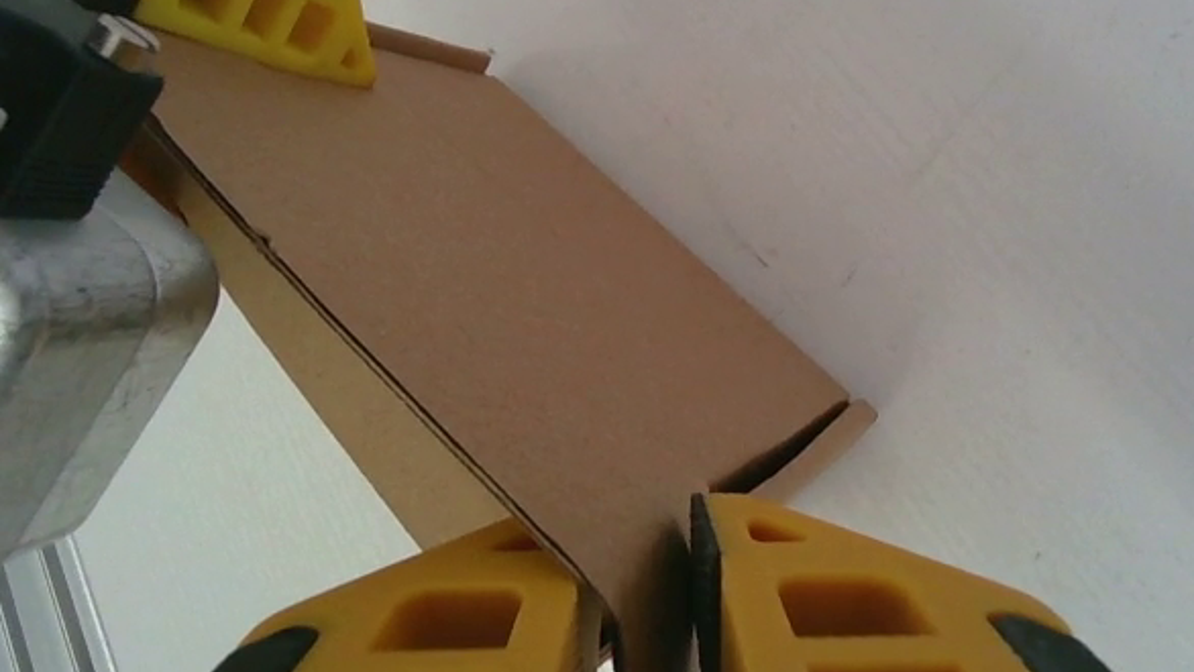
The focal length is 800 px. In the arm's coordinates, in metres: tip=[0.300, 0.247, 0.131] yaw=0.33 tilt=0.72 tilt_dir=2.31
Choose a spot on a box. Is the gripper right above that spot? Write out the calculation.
Box: pixel (492, 280)
Spot straight below the gripper: (664, 539)
Gap right in the picture: about -0.034 m
Gap up in the picture: about 0.035 m
Picture right, in the arm's axes = (cos(yaw), sin(yaw)) = (cos(0.33), sin(0.33)) = (0.946, 0.324)
Picture up, in the arm's axes = (-sin(yaw), cos(yaw)) = (-0.324, 0.946)
Move = gap right * picture right + gap up * picture up = -0.034 * (0.946, 0.324) + 0.035 * (-0.324, 0.946) = (-0.044, 0.022) m
Goal = tip + move = (0.300, 0.247) + (-0.044, 0.022) = (0.256, 0.269) m
Distance to move = sqrt((-0.044)^2 + 0.022^2) = 0.049 m
Lined up (within 0.02 m)? 0.049 >= 0.02, so no
